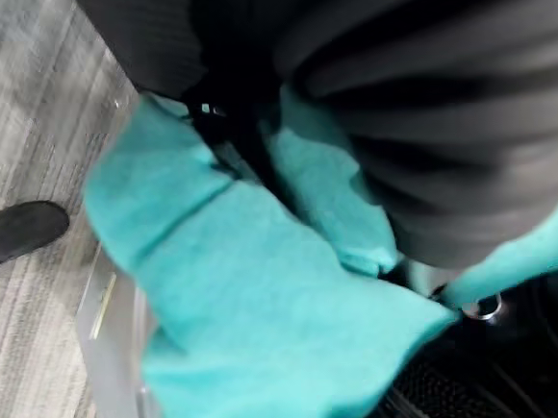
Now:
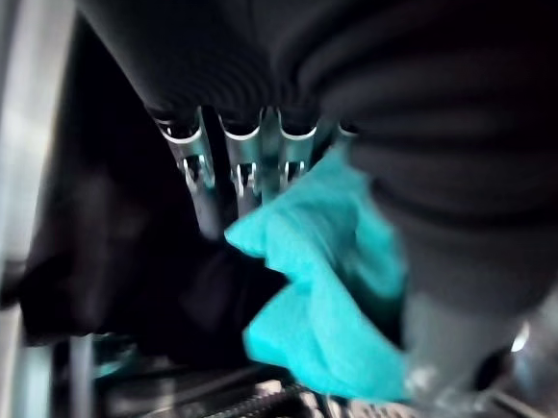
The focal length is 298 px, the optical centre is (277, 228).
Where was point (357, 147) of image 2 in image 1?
on the gripper
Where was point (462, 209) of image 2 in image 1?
moved
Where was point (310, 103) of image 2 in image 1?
on the gripper
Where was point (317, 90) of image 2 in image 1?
on the gripper
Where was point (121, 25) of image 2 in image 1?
on the gripper
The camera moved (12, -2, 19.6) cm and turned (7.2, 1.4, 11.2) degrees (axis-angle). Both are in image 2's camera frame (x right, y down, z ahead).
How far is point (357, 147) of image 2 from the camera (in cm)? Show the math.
Match in image 1: it moves with the camera, so can't triangulate
Depth by eye ≈ 6.9 cm
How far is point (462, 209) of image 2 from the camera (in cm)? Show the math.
Match in image 1: it moved, so can't triangulate
Depth by eye ≈ 6.0 cm
